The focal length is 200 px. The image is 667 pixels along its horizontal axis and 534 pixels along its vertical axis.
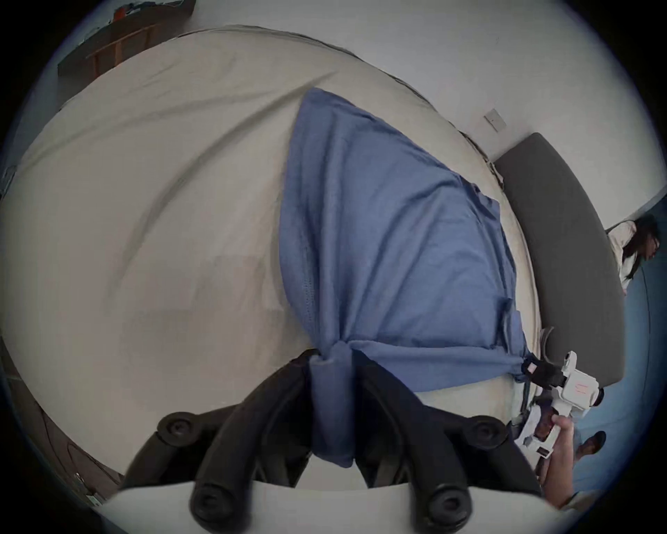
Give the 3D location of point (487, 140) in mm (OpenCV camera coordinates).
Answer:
(1044, -861, 883)

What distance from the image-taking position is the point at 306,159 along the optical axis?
0.204 meters

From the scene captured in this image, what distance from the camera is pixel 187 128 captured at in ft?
0.507

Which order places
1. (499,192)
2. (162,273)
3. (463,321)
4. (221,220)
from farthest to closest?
(499,192), (463,321), (221,220), (162,273)

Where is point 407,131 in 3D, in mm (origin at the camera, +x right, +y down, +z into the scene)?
(184, -342, 397)

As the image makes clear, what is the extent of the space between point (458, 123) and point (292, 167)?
1336mm

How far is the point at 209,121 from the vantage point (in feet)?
0.558

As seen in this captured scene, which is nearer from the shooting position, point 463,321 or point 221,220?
point 221,220

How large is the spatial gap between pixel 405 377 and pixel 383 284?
106mm

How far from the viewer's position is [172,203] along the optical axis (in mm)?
131

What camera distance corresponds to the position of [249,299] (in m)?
0.145

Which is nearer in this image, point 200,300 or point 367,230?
point 200,300

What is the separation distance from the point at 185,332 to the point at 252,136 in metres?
0.218

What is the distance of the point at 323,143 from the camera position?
0.720 feet

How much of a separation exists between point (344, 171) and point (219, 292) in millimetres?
185

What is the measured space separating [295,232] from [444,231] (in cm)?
23.6

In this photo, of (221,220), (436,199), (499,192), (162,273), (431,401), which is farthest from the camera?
(499,192)

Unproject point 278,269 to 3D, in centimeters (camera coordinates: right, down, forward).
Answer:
(-4.7, 0.1, 16.3)

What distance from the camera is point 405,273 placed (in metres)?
0.216

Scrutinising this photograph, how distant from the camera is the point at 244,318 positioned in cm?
13.9

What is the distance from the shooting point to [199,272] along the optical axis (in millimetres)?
132

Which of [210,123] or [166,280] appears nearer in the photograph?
[166,280]

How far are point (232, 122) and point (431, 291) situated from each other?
33.1cm
